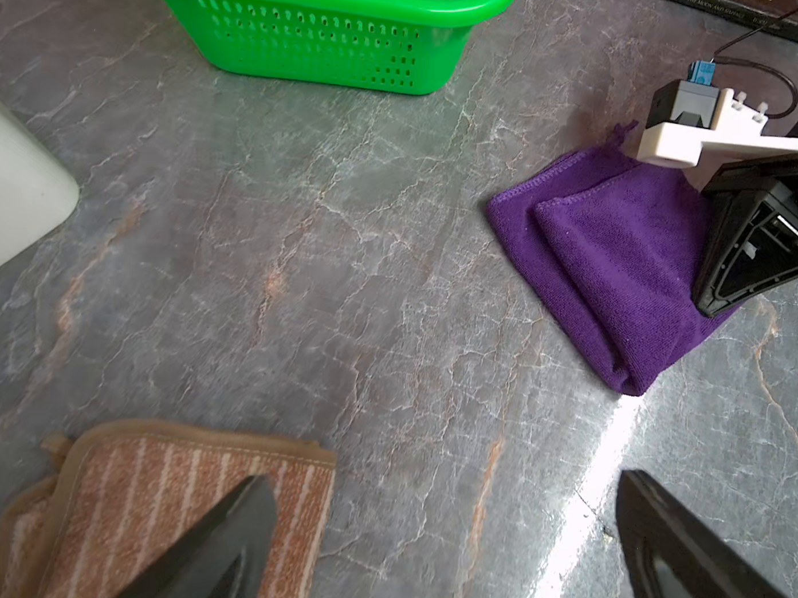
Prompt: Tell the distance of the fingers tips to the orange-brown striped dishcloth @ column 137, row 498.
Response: 0.173 meters

